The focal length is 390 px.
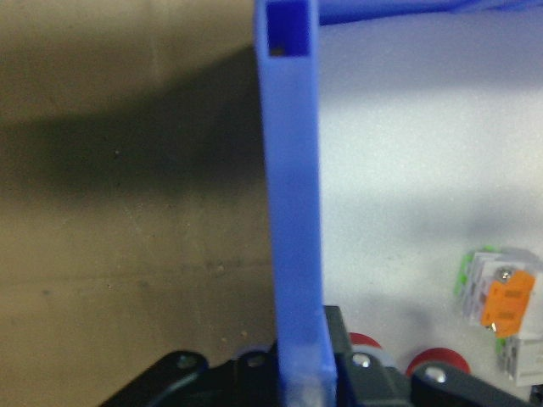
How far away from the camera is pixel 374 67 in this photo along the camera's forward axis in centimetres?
17.9

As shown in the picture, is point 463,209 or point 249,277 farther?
point 249,277

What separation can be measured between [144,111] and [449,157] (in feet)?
0.526

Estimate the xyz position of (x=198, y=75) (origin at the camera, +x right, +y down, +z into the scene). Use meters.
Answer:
(-0.041, -0.070, 0.213)

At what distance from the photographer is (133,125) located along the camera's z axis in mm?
217

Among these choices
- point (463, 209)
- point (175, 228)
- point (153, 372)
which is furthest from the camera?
point (175, 228)

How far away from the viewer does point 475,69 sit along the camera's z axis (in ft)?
0.591

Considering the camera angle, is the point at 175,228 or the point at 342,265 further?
the point at 175,228

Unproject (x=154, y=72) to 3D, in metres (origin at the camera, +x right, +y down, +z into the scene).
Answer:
(-0.064, -0.070, 0.210)

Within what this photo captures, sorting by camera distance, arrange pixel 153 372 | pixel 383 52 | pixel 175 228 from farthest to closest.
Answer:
pixel 175 228 → pixel 383 52 → pixel 153 372

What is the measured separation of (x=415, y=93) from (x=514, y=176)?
6.6cm

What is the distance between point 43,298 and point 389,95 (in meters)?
0.232

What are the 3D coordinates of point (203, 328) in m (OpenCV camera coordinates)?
(-0.047, 0.082, 0.257)

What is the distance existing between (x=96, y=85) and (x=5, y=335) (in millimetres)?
168

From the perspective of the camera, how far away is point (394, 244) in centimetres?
20.3

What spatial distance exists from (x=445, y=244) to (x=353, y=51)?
0.353 ft

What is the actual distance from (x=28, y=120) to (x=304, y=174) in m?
0.195

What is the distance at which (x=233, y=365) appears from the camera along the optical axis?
112 mm

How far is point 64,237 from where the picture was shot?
0.760ft

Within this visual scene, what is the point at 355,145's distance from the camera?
19.0 cm

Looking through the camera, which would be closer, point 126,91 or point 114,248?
point 126,91

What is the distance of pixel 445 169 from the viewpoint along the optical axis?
19.2 centimetres

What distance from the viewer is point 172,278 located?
0.804ft
